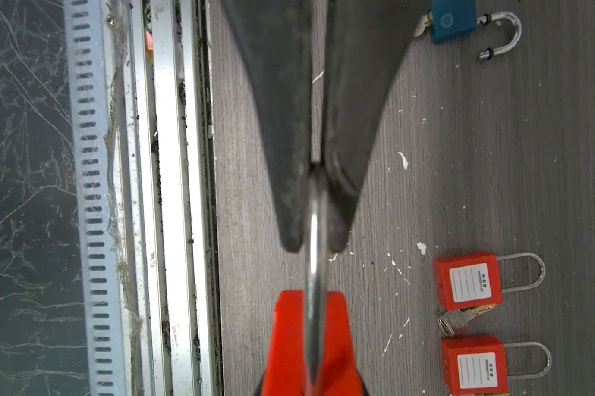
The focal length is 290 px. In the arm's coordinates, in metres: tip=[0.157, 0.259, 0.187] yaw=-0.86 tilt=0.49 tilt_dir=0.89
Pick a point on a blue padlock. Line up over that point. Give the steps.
Blue padlock: pixel (451, 13)
Where the gripper would land: (307, 381)
Gap right in the picture ~ 0.107 m
Gap up in the picture ~ 0.209 m
Picture right, in the arm's axes = (cos(yaw), sin(yaw)) = (cos(-0.86), sin(-0.86)) = (0.652, -0.758)
Picture up, in the arm's axes = (-sin(yaw), cos(yaw)) = (0.758, 0.652)
Move = gap right * picture right + gap up * picture up = 0.107 * (0.652, -0.758) + 0.209 * (0.758, 0.652) = (0.228, 0.055) m
New position = tip + move = (0.157, 0.259) + (0.228, 0.055) = (0.385, 0.314) m
Length of the move = sqrt(0.228**2 + 0.055**2) = 0.235 m
Lined up to begin with (within 0.02 m)? 0.235 >= 0.02, so no
